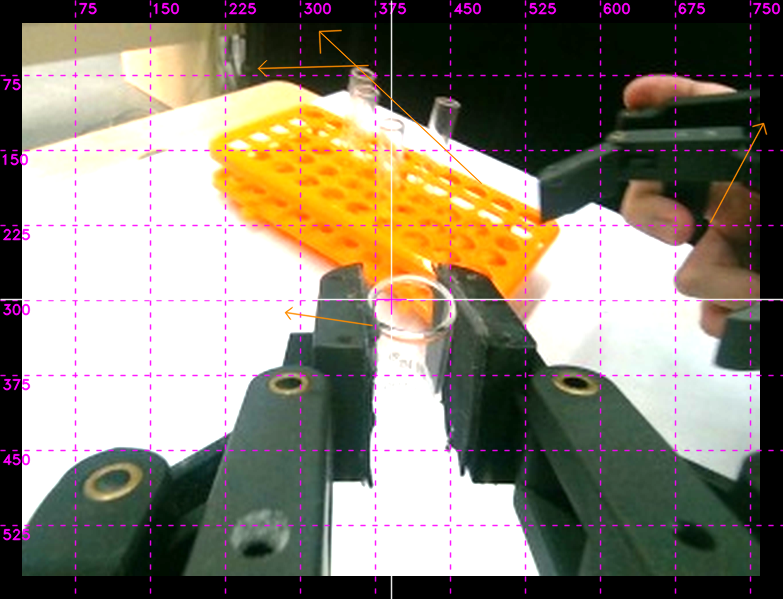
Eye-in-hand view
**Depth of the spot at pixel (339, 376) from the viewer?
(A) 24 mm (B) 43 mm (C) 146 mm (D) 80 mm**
(D) 80 mm

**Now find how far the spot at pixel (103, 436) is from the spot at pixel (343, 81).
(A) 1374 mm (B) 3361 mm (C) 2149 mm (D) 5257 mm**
(A) 1374 mm

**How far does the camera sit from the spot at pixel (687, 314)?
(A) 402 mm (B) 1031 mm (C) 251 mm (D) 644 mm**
(A) 402 mm

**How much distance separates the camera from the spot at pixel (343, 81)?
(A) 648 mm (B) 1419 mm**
(B) 1419 mm

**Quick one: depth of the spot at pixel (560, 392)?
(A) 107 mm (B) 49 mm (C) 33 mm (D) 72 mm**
(D) 72 mm

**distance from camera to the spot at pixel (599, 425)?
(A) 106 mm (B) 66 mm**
(B) 66 mm

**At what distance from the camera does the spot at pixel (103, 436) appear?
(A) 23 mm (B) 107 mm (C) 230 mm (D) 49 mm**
(C) 230 mm

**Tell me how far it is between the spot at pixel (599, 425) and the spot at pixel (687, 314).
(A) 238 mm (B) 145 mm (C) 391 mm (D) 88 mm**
(C) 391 mm

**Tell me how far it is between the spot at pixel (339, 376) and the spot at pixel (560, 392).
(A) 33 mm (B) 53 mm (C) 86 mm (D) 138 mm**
(A) 33 mm

